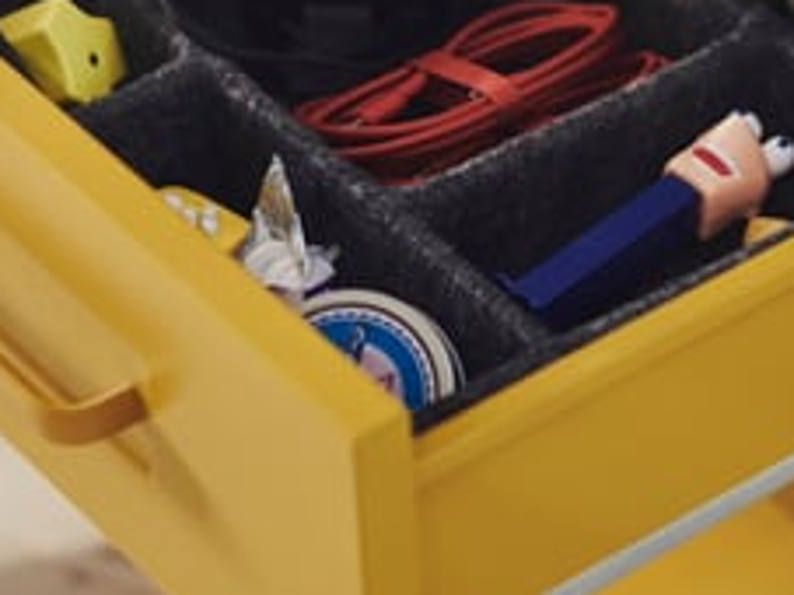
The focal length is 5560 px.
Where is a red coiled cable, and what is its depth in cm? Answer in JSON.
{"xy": [480, 85], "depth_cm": 176.9}
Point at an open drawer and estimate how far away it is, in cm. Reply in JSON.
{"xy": [211, 106], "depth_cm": 174.4}
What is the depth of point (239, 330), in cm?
154.2
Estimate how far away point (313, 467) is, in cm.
153.0
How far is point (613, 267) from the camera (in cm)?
167.6
